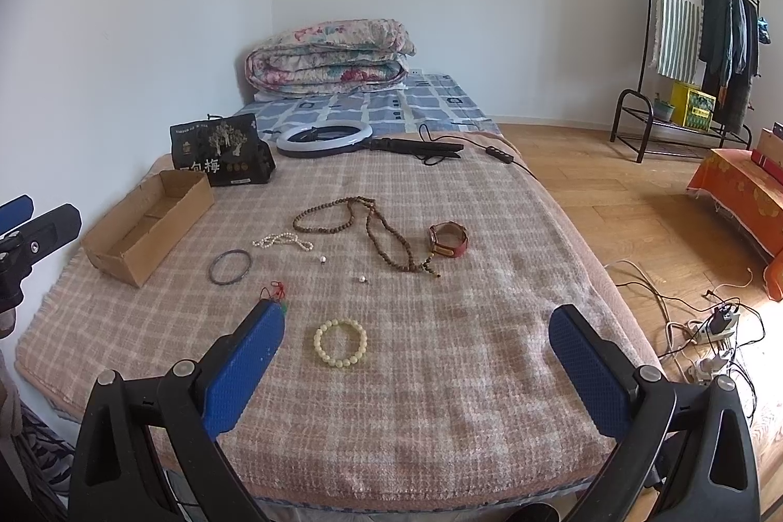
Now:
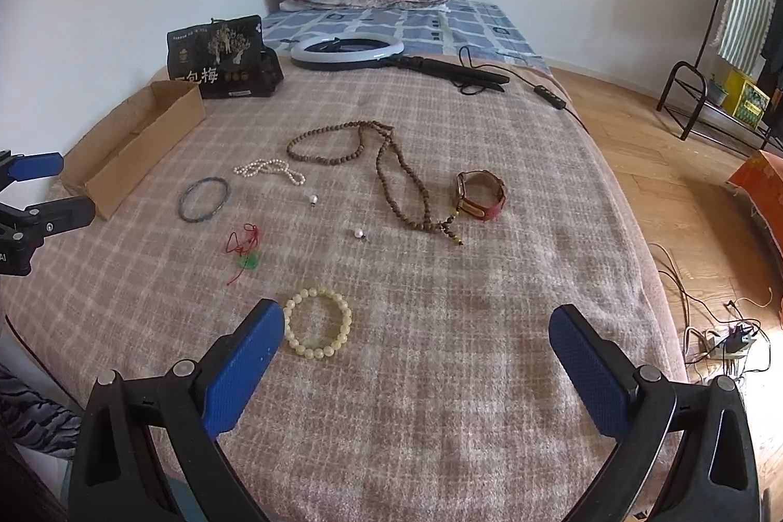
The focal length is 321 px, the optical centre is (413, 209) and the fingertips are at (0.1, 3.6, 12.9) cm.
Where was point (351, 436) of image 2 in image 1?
[380, 417]
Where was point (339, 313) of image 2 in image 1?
[357, 334]
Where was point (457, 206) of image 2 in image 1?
[432, 250]
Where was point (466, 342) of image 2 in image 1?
[453, 341]
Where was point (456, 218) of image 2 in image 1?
[432, 258]
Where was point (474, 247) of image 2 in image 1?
[449, 277]
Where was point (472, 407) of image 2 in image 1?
[466, 383]
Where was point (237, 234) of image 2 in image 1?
[267, 289]
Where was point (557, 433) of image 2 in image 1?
[538, 396]
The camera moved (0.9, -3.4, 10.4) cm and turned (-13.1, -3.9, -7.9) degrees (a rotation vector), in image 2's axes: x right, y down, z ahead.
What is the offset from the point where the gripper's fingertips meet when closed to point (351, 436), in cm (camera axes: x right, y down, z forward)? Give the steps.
In image 1: (380, 417)
Lens distortion: too large to triangulate
Estimated depth ≈ 17.5 cm
Right of the camera ≈ -4.2 cm
Down from the camera ≈ 15.5 cm
Offset = (right, down, depth) − fingertips = (-4.2, 15.5, 17.5) − (0.1, 3.6, 12.9) = (-4.3, 11.9, 4.6) cm
Between the fingers? no
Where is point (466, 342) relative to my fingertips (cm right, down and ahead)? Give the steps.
In image 1: (453, 341)
Lens distortion: small
With the camera's turn undone = (453, 341) rotated by (13.1, 3.9, 7.9) degrees = (459, 268)
Parallax in y = 268 − 342 = -74 px
Pixels from centre = 268 − 209 = 59 px
Depth = (focal length × move down − pixels from centre × move ahead) / parallax = (321 × (-3.4) − 59 × 10.4) / (-74) = (-1091.4 − 613.6) / (-74) = -1705 / (-74) = 23.0 cm
Right of the camera ≈ 4.1 cm
Down from the camera ≈ 10.3 cm
Offset = (right, down, depth) − fingertips = (4.1, 10.3, 23.0) − (0.1, 3.6, 12.9) = (4.0, 6.7, 10.1) cm
Between the fingers? no
